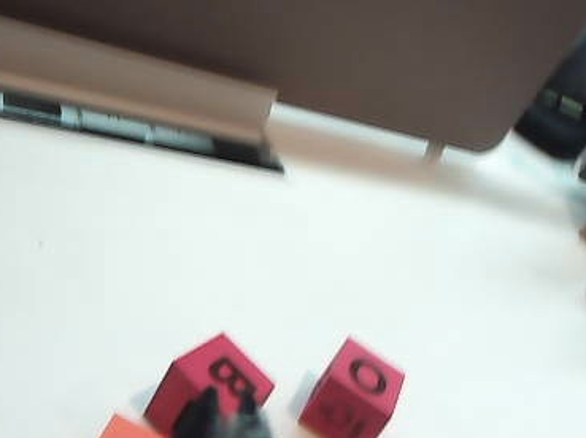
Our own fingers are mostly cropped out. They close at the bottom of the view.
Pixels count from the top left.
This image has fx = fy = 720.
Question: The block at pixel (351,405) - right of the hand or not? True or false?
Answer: true

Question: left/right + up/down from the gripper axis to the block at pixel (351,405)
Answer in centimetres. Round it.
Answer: right 4 centimeters, down 33 centimeters

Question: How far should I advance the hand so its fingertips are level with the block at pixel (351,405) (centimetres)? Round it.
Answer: approx. 28 centimeters

